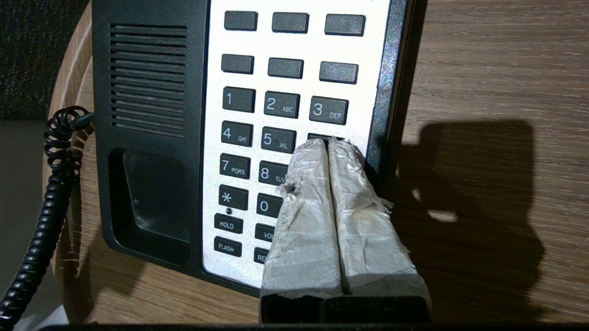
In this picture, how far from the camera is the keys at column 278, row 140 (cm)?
Around 13.3 cm
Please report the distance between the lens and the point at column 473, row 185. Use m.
Around 0.141 m
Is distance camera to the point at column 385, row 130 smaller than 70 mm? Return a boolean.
False
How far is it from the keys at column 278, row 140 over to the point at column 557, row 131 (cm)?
Around 11.9 cm
